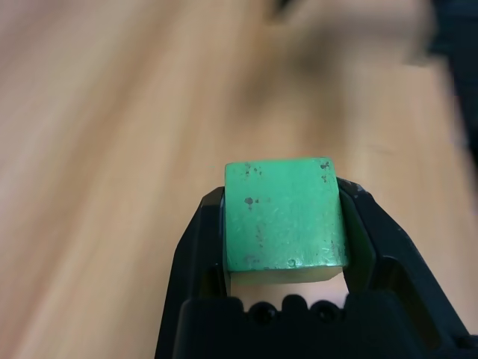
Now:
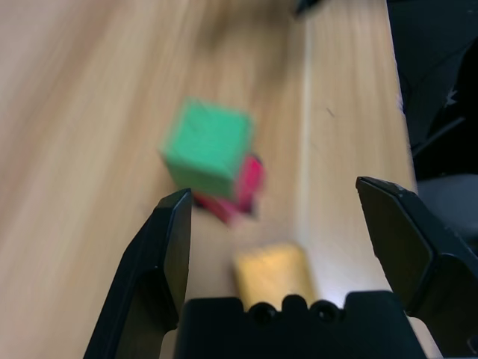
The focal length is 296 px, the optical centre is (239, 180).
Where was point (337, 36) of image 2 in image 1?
[382, 74]
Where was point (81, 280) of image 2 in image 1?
[129, 335]
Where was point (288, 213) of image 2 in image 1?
hidden
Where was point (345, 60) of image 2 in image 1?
[392, 98]
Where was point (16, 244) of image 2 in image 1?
[62, 292]
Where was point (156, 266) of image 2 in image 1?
on the gripper
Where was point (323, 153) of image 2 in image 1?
[378, 198]
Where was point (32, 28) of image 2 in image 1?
[81, 70]
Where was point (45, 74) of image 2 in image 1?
[92, 114]
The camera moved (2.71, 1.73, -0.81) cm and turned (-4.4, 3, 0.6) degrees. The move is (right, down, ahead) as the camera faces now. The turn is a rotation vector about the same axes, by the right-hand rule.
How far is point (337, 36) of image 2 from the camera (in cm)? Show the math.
Match in image 1: (382, 74)
Lens distortion: small
With the camera's turn undone = (382, 74) rotated by (4.4, -3, -0.6) degrees = (366, 49)
Disparity in x = 366 - 337 = 29 px
Pixels from centre = 366 - 239 = 127 px
Depth = (focal length · move right - pixels from centre · move ahead) / disparity = (296 · 2.71 - 127 · (-0.81)) / 29 = (802.16 - (-102.87)) / 29 = 905.03 / 29 = 31.2 cm
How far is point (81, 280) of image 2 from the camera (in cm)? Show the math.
Match in image 1: (129, 335)
Lens distortion: small
With the camera's turn undone = (129, 335) rotated by (4.4, -3, -0.6) degrees = (117, 311)
Disparity in x = 117 - 81 = 36 px
Pixels from centre = 117 - 239 = -122 px
Depth = (focal length · move right - pixels from centre · move ahead) / disparity = (296 · 2.71 - (-122) · (-0.81)) / 36 = (802.16 - 98.82) / 36 = 703.34 / 36 = 19.5 cm
